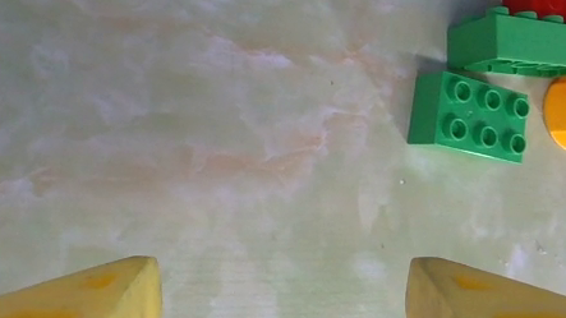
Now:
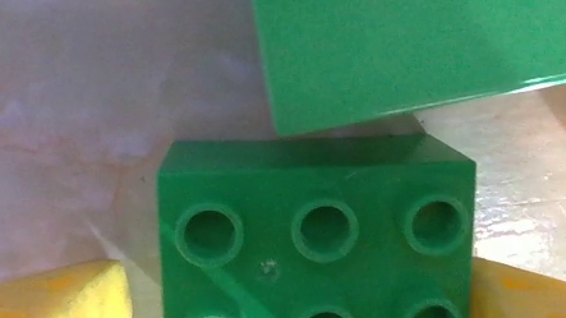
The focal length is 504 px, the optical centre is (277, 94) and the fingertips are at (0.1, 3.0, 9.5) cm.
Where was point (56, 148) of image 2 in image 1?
[377, 67]
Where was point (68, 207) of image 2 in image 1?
[376, 92]
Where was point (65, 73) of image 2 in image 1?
[386, 39]
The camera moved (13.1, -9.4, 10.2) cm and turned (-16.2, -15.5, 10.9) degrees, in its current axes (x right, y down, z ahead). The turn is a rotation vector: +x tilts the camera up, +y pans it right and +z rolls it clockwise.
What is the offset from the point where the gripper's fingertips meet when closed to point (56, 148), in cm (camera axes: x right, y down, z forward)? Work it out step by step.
Match in image 1: (377, 67)
Lens distortion: small
Corrected for the turn = (377, 67) rotated by (16.2, 15.5, -10.9) degrees = (520, -130)
Disparity in x = 520 − 56 = 464 px
Pixels from centre = 520 − 277 = 243 px
Depth = (focal length × move right − pixels from centre × move ahead) ÷ disparity = (504 × 13.1 − 243 × 10.2) ÷ 464 = (6602.4 − 2478.6) ÷ 464 = 4123.8 ÷ 464 = 8.9 cm
Right of the camera = (x − centre x) × depth ÷ focal length = (56 − 277) × 8.9 ÷ 504 = -3.9 cm
Down from the camera = (y − centre y) × depth ÷ focal length = (148 − 94) × 8.9 ÷ 504 = 1.0 cm
From the fingertips = (right, down, depth) − fingertips = (-3.9, 1.0, 8.9) − (0.1, 3.0, 9.5) = (-4.0, -2.0, -0.6) cm
Between the fingers? no
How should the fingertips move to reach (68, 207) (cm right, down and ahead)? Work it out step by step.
Match in image 1: (376, 92)
Lens distortion: small
Corrected for the turn = (376, 92) rotated by (16.2, 15.5, -10.9) degrees = (521, -99)
Disparity in x = 521 − 68 = 453 px
Pixels from centre = 521 − 277 = 244 px
Depth = (focal length × move right − pixels from centre × move ahead) ÷ disparity = (504 × 13.1 − 244 × 10.2) ÷ 453 = (6602.4 − 2488.8) ÷ 453 = 4113.6 ÷ 453 = 9.1 cm
Right of the camera = (x − centre x) × depth ÷ focal length = (68 − 277) × 9.1 ÷ 504 = -3.8 cm
Down from the camera = (y − centre y) × depth ÷ focal length = (207 − 94) × 9.1 ÷ 504 = 2.0 cm
From the fingertips = (right, down, depth) − fingertips = (-3.8, 2.0, 9.1) − (0.1, 3.0, 9.5) = (-3.9, -1.0, -0.4) cm
Between the fingers? maybe
